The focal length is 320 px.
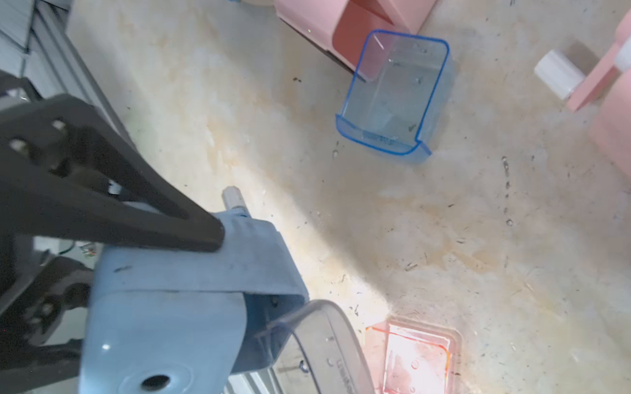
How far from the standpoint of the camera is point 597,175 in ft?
0.474

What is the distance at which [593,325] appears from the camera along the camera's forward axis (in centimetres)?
14.1

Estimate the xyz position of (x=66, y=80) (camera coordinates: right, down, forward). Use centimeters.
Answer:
(-31.0, -13.2, 45.0)

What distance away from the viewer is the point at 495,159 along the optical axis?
6.72 inches

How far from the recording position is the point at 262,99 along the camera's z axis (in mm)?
273

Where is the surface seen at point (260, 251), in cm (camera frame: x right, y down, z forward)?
(-2.3, 2.3, 14.1)

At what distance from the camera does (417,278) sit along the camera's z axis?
0.633ft

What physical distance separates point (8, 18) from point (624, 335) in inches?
28.99

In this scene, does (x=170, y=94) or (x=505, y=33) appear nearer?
(x=505, y=33)

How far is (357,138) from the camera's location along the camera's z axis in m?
0.217

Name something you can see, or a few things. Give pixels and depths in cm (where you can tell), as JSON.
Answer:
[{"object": "blue sharpener", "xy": [165, 329], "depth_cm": 10.0}, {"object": "orange-edged tray", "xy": [414, 378], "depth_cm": 19.0}, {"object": "blue-edged tray", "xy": [394, 95], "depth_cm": 20.5}, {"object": "clear tray", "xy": [325, 378]}, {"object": "table", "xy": [584, 329], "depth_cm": 14.2}]

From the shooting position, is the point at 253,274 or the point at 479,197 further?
the point at 479,197

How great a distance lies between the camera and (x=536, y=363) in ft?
0.503

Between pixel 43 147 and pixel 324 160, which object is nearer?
pixel 43 147

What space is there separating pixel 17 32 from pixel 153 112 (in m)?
0.327

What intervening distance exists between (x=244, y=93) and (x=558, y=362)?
0.909 ft

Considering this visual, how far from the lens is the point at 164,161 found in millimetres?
353

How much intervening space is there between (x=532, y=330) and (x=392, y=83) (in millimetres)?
155
